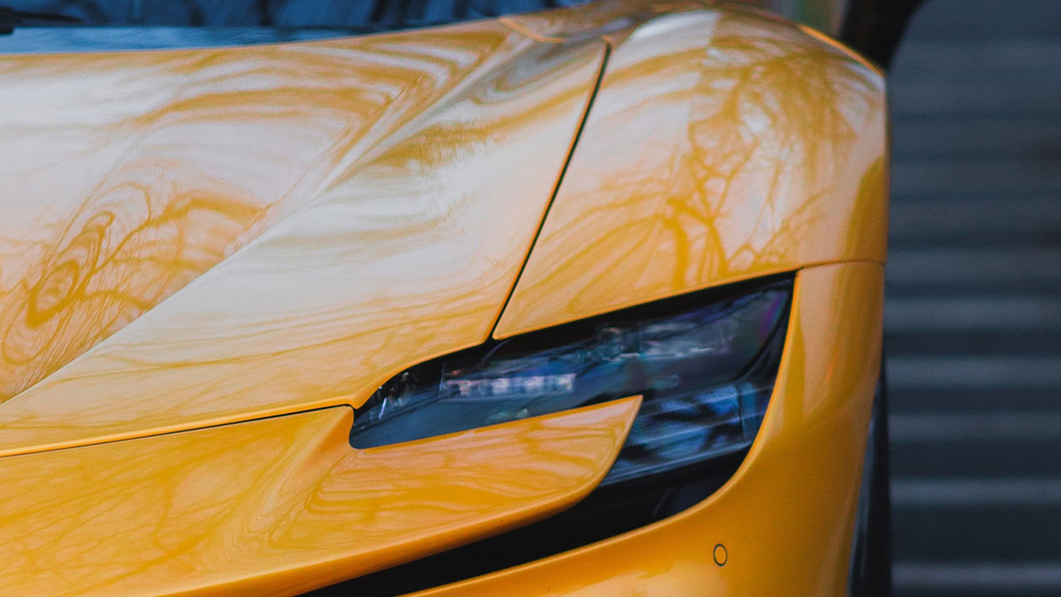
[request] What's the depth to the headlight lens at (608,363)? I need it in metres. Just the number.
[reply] 1.6
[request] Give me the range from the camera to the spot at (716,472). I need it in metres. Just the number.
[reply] 1.5
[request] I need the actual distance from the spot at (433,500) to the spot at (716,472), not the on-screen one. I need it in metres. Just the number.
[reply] 0.3
